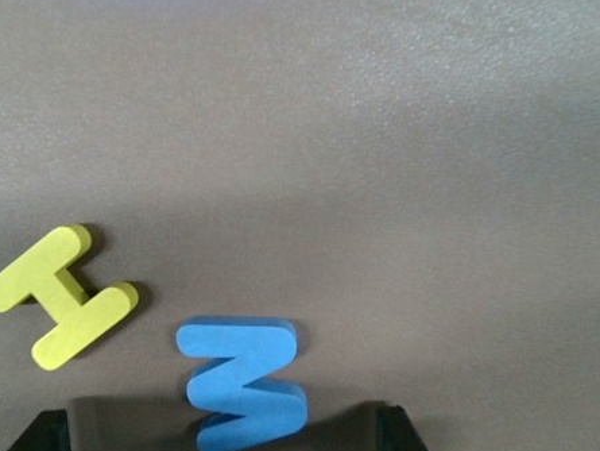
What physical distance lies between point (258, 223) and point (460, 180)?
0.183 ft

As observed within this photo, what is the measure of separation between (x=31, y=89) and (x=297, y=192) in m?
0.077

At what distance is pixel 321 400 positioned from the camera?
0.151 meters

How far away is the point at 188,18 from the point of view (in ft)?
0.442

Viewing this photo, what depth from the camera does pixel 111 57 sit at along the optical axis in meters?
0.135

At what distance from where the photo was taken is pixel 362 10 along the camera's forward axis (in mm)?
137

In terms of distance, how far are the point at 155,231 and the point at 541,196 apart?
105 millimetres

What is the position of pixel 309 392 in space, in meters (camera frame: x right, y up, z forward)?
(0.002, -0.048, 0.150)

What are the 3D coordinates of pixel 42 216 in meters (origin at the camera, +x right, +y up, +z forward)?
(-0.072, 0.002, 0.139)

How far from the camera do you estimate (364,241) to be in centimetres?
14.5

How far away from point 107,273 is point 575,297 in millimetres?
131

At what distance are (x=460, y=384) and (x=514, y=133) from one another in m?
0.071

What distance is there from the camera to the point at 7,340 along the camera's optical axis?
14.3 centimetres

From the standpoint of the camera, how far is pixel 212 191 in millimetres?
141

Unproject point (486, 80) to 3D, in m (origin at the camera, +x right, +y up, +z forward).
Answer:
(0.049, 0.038, 0.141)

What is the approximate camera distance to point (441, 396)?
5.99 inches

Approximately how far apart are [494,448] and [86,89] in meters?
0.153

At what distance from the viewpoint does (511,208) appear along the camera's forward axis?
146 millimetres
